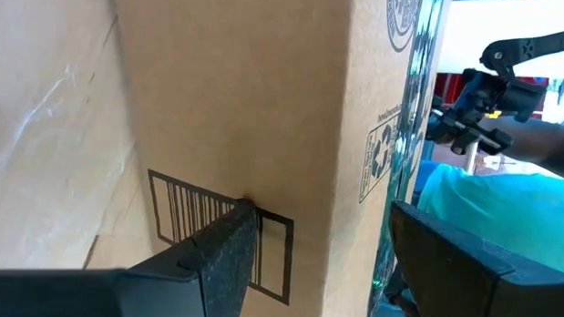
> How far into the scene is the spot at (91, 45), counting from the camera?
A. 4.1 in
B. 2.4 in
A
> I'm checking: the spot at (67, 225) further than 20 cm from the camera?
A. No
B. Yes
A
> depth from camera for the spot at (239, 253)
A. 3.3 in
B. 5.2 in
A
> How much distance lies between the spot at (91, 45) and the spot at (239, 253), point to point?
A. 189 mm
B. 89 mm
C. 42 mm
B
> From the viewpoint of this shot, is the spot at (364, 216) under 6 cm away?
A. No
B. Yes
A
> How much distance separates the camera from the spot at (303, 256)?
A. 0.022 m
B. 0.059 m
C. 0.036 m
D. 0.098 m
D
